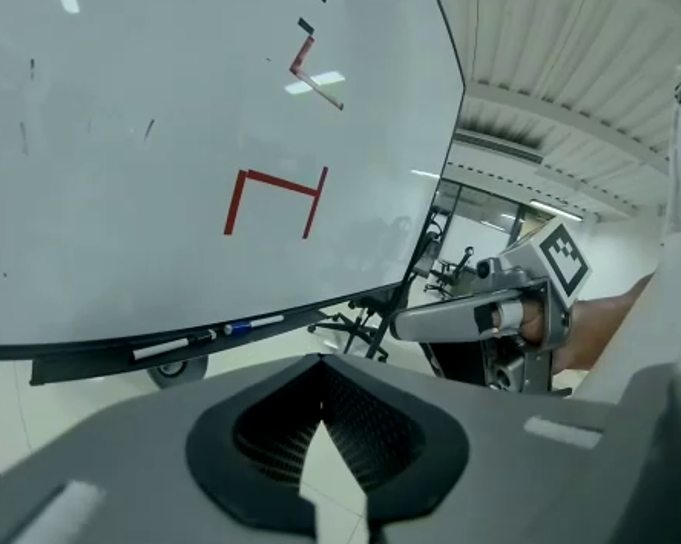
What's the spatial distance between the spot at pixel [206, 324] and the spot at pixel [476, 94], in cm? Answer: 315.7 cm
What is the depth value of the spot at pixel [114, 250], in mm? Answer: 163 mm
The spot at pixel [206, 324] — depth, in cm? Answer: 29.0 cm
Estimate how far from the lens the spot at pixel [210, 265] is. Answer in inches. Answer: 10.3 in
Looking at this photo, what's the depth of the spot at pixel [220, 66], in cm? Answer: 15.9 cm
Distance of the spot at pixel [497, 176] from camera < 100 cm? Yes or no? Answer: no
